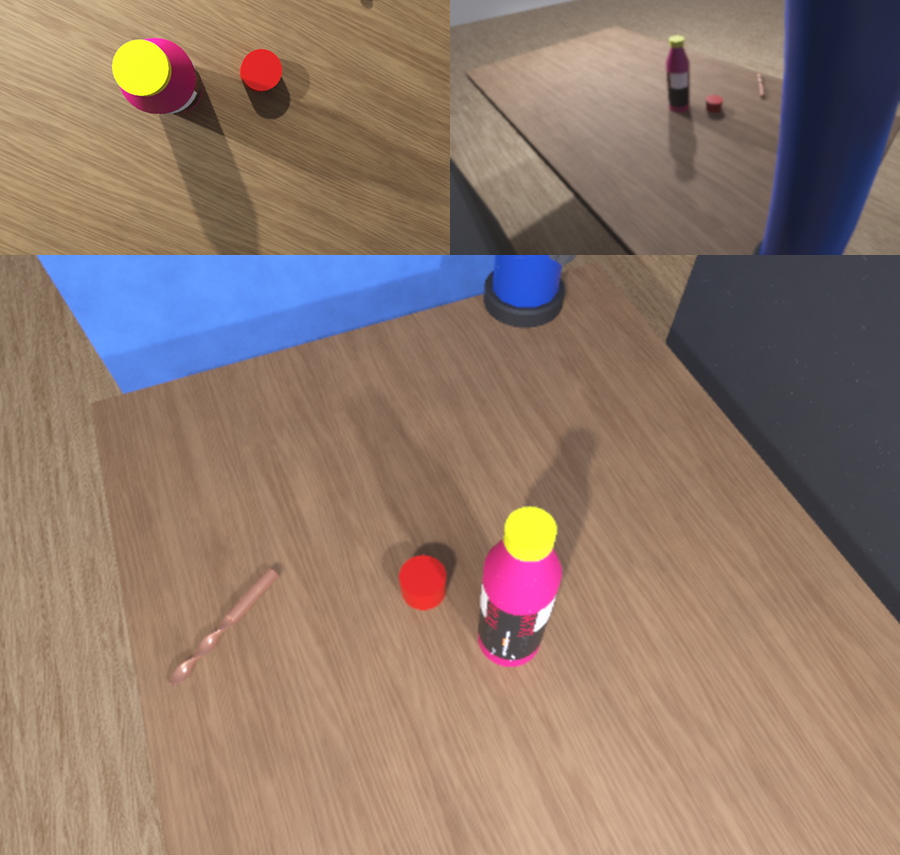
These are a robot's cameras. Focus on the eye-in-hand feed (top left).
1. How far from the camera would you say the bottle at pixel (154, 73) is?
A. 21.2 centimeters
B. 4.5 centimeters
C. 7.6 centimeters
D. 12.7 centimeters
A
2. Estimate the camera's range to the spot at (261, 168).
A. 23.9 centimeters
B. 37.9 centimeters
B
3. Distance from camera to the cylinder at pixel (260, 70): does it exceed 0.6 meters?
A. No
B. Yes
A
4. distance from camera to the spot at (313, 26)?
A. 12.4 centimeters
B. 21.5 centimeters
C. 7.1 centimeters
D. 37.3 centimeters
D
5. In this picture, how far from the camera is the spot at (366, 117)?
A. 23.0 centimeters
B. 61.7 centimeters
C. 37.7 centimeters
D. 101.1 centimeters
C
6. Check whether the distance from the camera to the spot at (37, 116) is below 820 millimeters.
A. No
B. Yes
B
